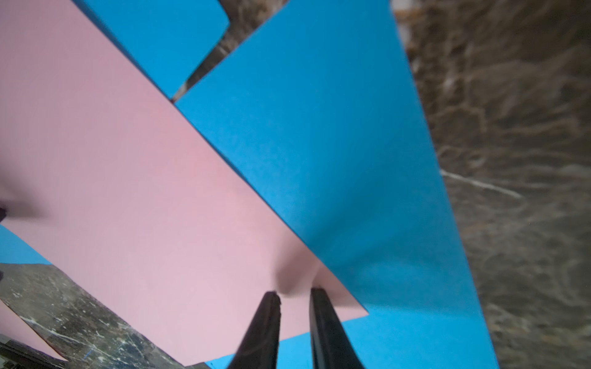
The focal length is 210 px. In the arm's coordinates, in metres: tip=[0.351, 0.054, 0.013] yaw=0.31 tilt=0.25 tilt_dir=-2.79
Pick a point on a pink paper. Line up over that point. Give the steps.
Pink paper: at (154, 227)
Where the gripper would land: (296, 296)
Error right in the picture ≈ -0.069 m
Error up in the picture ≈ 0.026 m
Picture right, in the arm's axes = (cos(yaw), sin(yaw)) = (cos(0.31), sin(0.31)) = (0.952, 0.305)
Picture up, in the arm's axes = (-sin(yaw), cos(yaw)) = (-0.305, 0.952)
Move = error right · picture right + error up · picture up = -0.069 · (0.952, 0.305) + 0.026 · (-0.305, 0.952) = (-0.074, 0.004) m
Goal = tip + move = (0.351, 0.054) + (-0.074, 0.004) = (0.277, 0.058) m
Length of the move = √((-0.074)² + 0.004²) = 0.074 m
Already lined up (within 0.02 m)? 0.074 ≥ 0.02, so no
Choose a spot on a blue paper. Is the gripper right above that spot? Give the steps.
Blue paper: at (167, 33)
Where the gripper would land: (296, 296)
Error right in the picture ≈ -0.039 m
Error up in the picture ≈ 0.098 m
Picture right, in the arm's axes = (cos(yaw), sin(yaw)) = (cos(0.31), sin(0.31)) = (0.952, 0.305)
Picture up, in the arm's axes = (-sin(yaw), cos(yaw)) = (-0.305, 0.952)
Move = error right · picture right + error up · picture up = -0.039 · (0.952, 0.305) + 0.098 · (-0.305, 0.952) = (-0.067, 0.081) m
Goal = tip + move = (0.351, 0.054) + (-0.067, 0.081) = (0.284, 0.135) m
Length of the move = √((-0.067)² + 0.081²) = 0.105 m
Lined up (within 0.02 m)? 0.105 ≥ 0.02, so no
